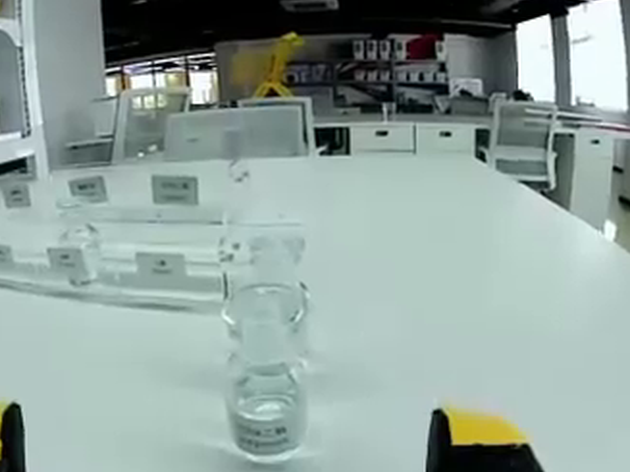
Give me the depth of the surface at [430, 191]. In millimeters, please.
about 751 millimeters
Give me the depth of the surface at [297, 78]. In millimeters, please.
about 5500 millimeters
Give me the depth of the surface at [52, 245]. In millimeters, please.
about 368 millimeters
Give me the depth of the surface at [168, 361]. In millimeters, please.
about 278 millimeters
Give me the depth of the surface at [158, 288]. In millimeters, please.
about 361 millimeters
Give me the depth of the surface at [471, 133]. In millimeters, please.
about 2365 millimeters
